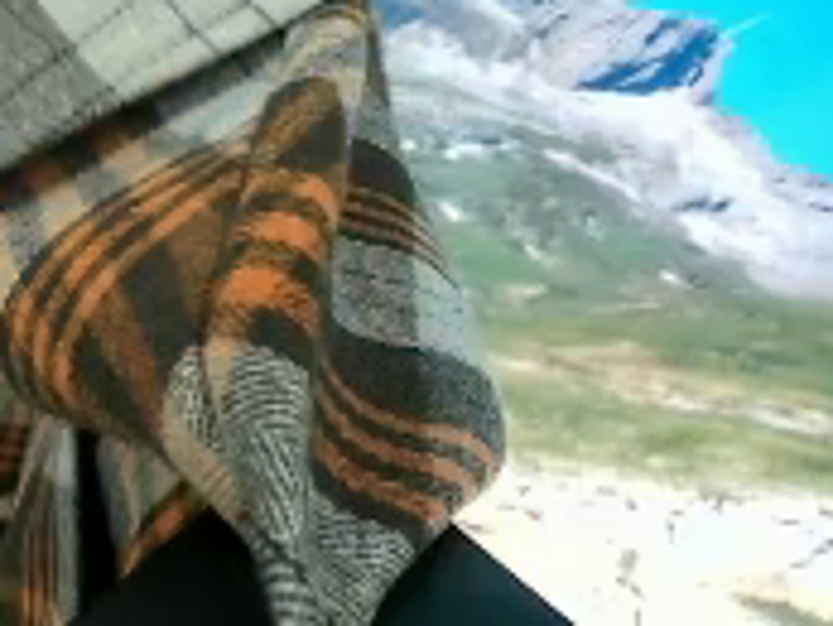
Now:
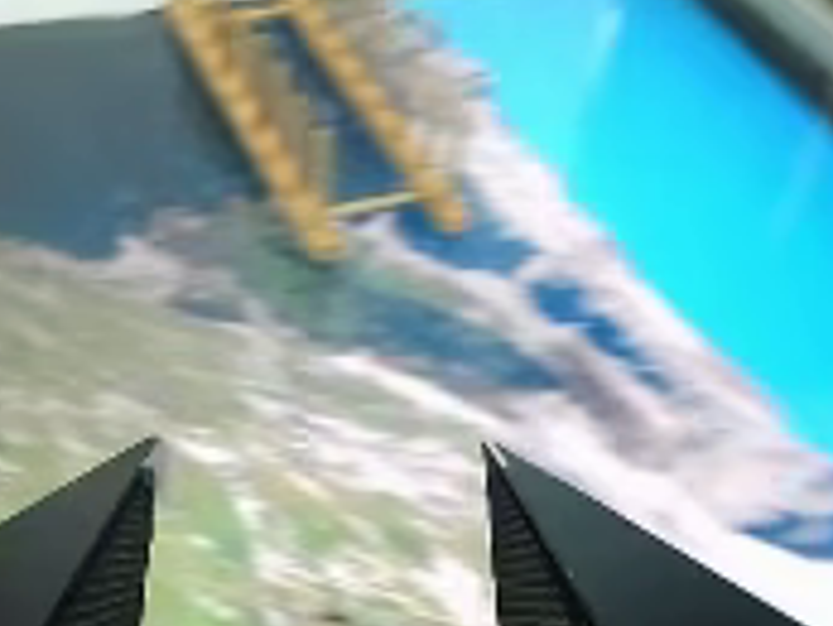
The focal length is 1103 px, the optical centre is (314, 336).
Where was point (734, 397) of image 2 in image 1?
out of view
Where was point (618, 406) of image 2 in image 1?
[474, 26]
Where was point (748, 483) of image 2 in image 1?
[598, 56]
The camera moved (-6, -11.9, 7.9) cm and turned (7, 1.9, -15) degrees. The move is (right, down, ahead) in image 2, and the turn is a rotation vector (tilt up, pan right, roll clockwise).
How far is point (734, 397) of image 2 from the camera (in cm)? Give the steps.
Match in image 1: out of view, so can't triangulate
Depth by eye ≈ 64.5 cm
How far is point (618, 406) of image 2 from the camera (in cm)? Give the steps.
Match in image 1: (474, 26)
Lens distortion: small
Corrected for the turn = (474, 26) rotated by (-7, -1.9, 15) degrees = (489, 212)
Shift in y = 212 − 406 = -194 px
Pixels from centre = 212 − 336 = -124 px
Depth = (focal length × move down − pixels from centre × move ahead) ÷ shift = (1103 × (-11.9) − (-124) × 7.9) ÷ (-194) = (-13125.7 − (-979.6)) ÷ (-194) = -12146.1 ÷ (-194) = 62.6 cm
